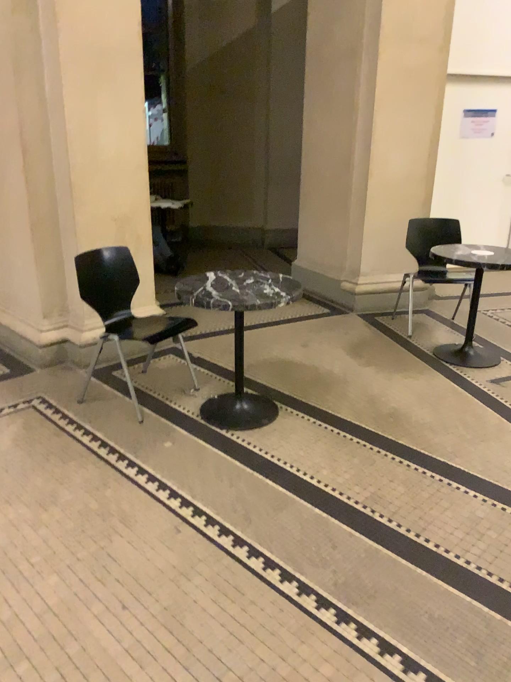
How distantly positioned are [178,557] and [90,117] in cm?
254

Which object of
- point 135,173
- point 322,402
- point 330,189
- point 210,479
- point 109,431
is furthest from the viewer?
point 330,189

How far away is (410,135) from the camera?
4.66 metres

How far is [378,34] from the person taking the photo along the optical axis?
4.25 metres

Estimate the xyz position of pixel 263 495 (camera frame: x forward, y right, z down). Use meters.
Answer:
(2.37, 0.04, 0.68)

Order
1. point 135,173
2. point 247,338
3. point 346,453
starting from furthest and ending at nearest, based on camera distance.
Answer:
point 247,338, point 135,173, point 346,453

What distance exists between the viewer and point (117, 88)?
3.39 metres

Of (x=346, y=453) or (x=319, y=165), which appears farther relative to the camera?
(x=319, y=165)

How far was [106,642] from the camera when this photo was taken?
5.53 ft

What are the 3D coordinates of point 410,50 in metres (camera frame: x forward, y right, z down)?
(4.36, 1.20, -2.18)

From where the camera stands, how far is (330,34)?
464 cm

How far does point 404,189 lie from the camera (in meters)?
4.80

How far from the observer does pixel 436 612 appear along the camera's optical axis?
1798mm

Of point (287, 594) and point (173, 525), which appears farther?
point (173, 525)

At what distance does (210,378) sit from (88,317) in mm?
957

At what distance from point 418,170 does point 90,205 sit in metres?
2.83

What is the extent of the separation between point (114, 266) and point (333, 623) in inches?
79.1

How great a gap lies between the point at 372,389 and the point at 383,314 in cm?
146

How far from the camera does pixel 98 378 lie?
344 cm

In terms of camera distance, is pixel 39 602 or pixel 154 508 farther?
pixel 154 508

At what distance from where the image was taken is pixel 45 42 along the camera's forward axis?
3.20 m

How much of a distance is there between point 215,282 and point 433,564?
1595 millimetres

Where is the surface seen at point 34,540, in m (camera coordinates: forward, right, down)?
(2.10, -0.81, 0.77)
